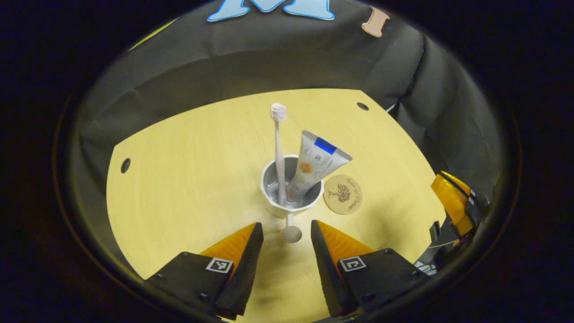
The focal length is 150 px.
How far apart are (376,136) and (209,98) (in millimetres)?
605

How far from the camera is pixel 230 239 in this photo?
0.102 metres

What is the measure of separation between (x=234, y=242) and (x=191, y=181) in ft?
0.723

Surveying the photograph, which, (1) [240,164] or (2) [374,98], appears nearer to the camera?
(1) [240,164]

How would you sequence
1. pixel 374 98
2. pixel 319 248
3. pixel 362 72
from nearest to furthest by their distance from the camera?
pixel 319 248 → pixel 362 72 → pixel 374 98

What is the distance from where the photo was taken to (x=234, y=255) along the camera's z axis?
79 millimetres

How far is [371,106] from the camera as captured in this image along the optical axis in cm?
52.3

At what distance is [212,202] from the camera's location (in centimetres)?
23.5

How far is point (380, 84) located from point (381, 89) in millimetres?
45

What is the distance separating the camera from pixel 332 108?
1.483ft

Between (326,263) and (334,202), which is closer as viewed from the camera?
(326,263)

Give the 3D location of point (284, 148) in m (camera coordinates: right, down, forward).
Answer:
(-0.007, -0.037, 0.326)

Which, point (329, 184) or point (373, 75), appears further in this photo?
point (373, 75)

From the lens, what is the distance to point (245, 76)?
1.302 ft

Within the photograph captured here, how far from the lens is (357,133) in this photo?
393 millimetres

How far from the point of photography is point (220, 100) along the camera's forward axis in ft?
1.438

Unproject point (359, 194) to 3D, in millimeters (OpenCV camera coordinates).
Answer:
(161, 79, 278)

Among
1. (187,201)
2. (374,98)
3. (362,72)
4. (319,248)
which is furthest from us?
(374,98)

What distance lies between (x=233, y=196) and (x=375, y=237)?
315 millimetres

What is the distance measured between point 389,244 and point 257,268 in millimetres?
291

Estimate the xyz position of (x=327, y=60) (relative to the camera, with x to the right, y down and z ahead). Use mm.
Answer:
(162, -462, 409)

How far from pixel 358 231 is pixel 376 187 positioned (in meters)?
0.132

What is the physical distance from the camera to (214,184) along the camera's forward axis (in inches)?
10.04
